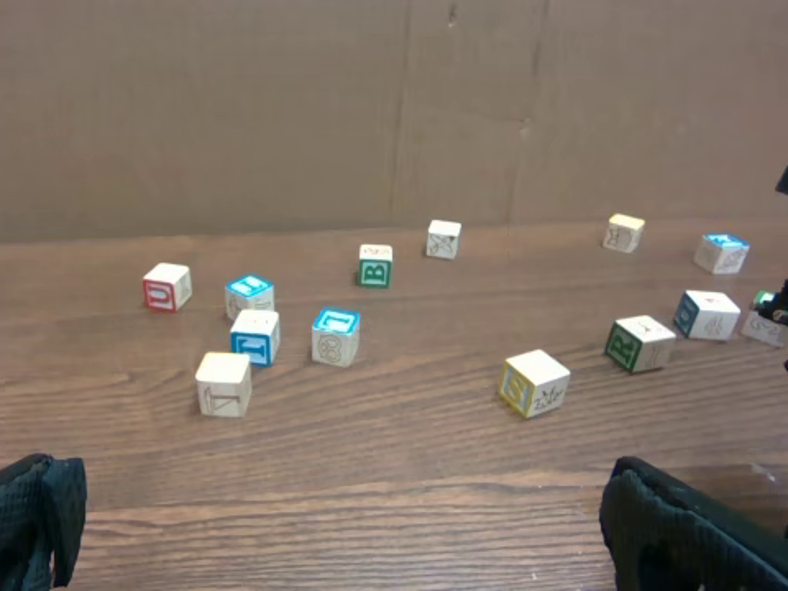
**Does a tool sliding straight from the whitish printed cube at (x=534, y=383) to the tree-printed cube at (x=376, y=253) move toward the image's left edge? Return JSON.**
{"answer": "yes"}

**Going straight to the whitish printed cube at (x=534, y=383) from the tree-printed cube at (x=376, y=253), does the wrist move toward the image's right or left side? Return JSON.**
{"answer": "right"}

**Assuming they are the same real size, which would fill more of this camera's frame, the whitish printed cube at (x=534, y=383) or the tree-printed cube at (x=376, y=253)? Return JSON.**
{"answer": "the whitish printed cube"}

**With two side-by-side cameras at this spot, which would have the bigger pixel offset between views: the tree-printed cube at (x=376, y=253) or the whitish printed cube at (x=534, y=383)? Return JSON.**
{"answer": "the whitish printed cube"}

